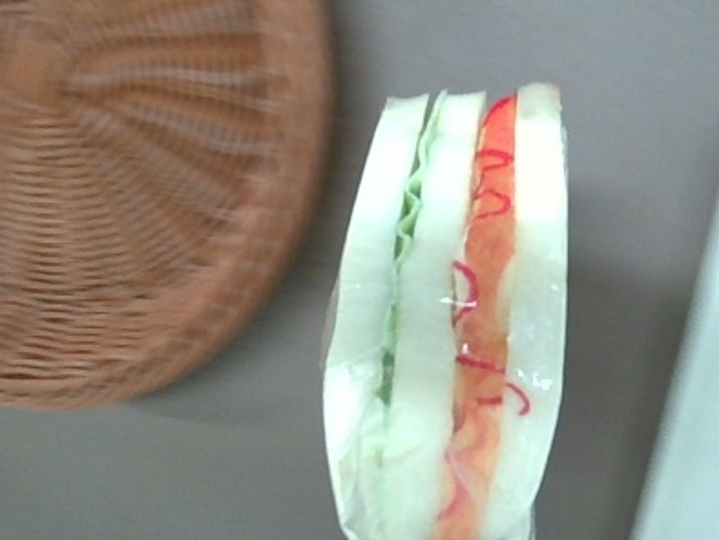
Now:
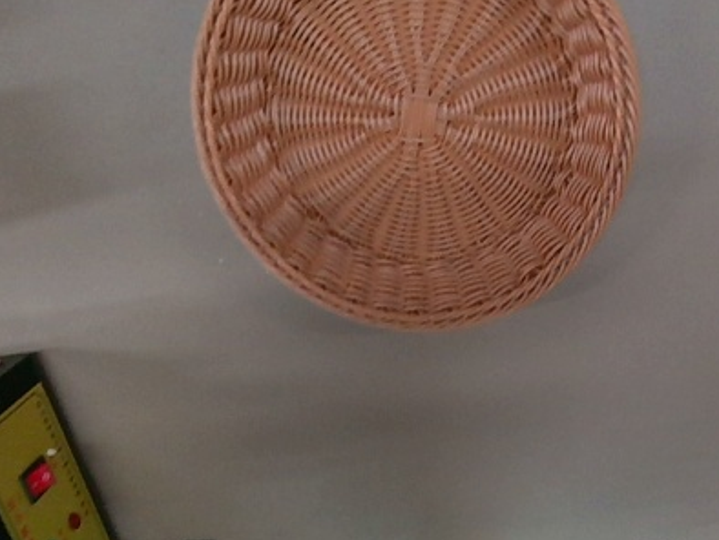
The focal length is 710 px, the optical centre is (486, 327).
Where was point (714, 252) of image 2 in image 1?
hidden
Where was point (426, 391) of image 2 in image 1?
out of view
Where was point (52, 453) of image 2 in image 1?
out of view
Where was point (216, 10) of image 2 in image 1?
out of view
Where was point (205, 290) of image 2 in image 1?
out of view
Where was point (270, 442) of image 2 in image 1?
out of view
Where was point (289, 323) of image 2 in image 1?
out of view
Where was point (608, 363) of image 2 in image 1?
out of view
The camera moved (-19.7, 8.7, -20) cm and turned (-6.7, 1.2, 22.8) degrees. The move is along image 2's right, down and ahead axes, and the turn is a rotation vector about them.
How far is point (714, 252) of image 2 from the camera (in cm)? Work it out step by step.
Match in image 1: hidden, so can't triangulate
Depth by eye ≈ 56.3 cm
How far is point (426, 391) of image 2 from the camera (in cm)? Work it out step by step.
Match in image 1: out of view, so can't triangulate
Depth by eye ≈ 60.3 cm
